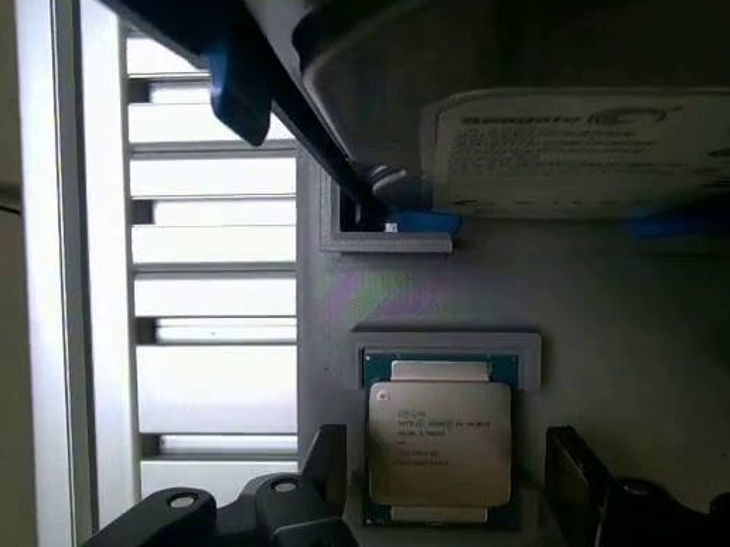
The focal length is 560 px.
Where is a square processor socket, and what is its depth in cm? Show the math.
Pixel: (439, 434)
Edge pixels: (368, 445), (511, 445)
Span in pixels = 511 − 368 = 143 px
Physical span ≈ 4.2 cm
Distance from the camera = focal length × physical span / span in pixels = 560 × 4.2 / 143 = 16.4 cm
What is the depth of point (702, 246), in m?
0.16
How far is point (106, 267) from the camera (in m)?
0.19
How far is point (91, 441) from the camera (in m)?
0.19
